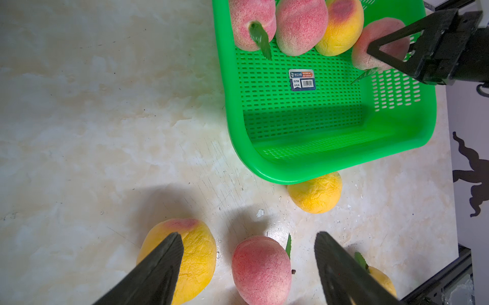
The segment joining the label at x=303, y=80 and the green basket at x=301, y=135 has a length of 9 centimeters.
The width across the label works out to 3 centimeters.
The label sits 29 centimeters from the camera.
